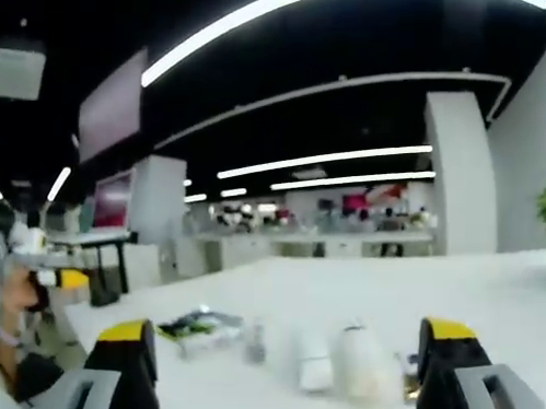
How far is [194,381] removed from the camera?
0.227 meters

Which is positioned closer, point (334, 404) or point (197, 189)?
point (334, 404)

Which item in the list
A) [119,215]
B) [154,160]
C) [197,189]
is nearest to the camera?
[119,215]

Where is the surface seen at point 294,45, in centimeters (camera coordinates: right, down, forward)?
(20.5, -175.2, 210.8)

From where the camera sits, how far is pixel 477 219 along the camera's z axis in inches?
73.10

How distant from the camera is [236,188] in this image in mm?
5471

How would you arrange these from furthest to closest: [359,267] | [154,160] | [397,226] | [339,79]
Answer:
[154,160] > [397,226] > [339,79] > [359,267]

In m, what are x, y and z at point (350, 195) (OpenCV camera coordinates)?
(1.709, -0.221, 4.948)

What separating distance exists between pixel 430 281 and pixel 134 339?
2.545 ft

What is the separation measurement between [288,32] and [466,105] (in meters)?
2.271

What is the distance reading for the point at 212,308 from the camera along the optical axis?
513 millimetres

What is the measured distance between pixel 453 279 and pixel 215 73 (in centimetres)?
317.4

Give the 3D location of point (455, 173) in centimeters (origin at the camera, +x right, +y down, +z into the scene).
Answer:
(206.7, -40.5, 204.3)

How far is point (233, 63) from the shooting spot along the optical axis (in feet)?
8.089

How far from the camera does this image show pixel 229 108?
3360 millimetres

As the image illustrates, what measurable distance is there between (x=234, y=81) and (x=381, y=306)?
10.296 feet

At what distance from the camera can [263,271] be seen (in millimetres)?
962

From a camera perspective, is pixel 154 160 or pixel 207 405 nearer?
pixel 207 405

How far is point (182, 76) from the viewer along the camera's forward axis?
2.635 metres

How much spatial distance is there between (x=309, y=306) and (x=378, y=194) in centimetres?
486.0

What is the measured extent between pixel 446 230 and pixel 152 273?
3.148 m

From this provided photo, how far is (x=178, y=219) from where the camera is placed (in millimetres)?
4735
